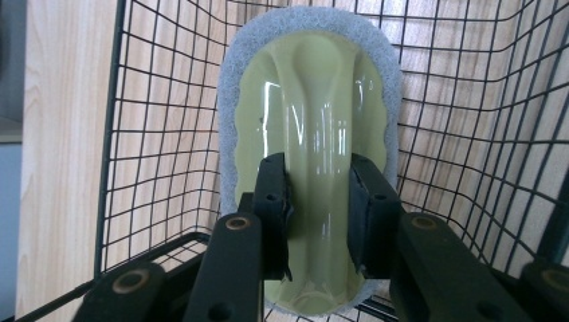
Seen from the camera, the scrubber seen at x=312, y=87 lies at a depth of 8.9cm.
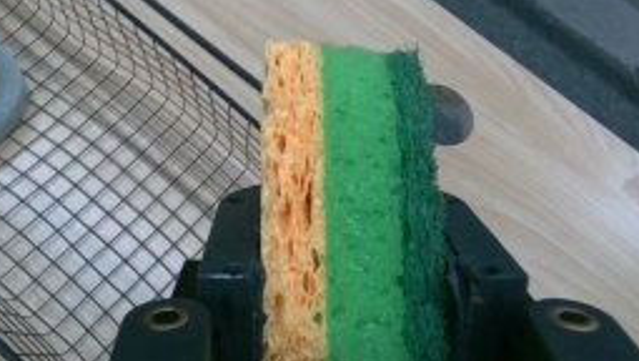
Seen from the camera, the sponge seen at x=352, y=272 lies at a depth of 7.6cm.
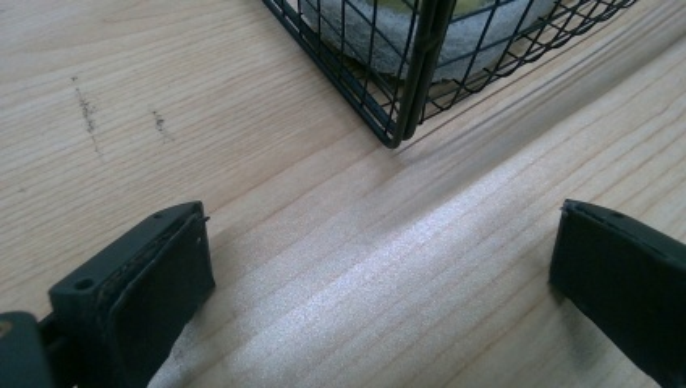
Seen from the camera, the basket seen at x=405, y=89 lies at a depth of 8.8cm.
